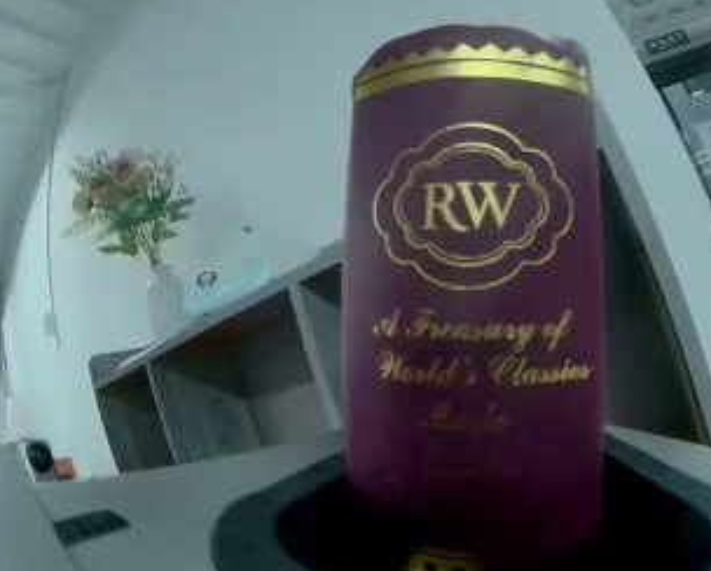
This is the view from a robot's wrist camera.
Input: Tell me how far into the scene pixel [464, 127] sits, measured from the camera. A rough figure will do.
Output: 6 cm
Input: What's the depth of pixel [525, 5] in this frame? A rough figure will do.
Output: 29 cm
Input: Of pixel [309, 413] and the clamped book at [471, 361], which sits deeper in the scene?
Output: Pixel [309, 413]
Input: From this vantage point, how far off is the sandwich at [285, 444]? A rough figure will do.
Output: Sandwich not visible
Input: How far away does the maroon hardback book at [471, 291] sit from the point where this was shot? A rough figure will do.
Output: 6 cm
